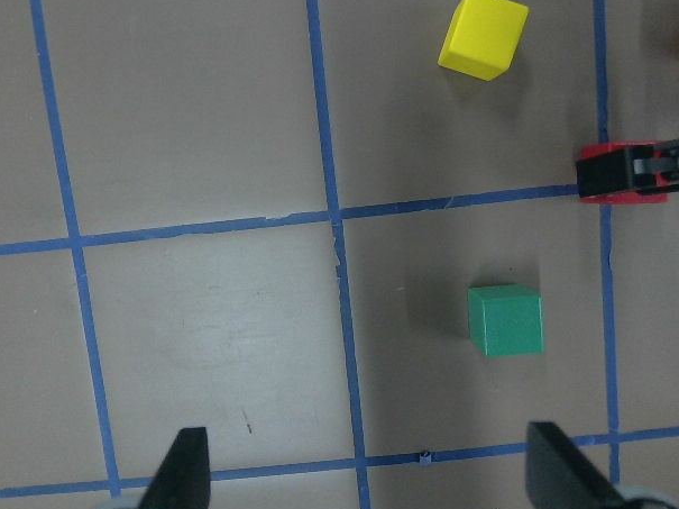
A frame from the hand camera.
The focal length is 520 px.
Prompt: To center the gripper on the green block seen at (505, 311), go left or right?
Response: Right

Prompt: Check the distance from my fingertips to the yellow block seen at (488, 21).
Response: 351mm

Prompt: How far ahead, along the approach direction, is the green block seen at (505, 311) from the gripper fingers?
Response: 262mm

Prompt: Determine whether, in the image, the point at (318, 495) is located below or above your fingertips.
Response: Below

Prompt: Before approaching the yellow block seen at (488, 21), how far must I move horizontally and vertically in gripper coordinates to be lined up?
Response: 112mm to the right, 203mm up

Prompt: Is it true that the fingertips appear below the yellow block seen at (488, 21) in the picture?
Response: Yes

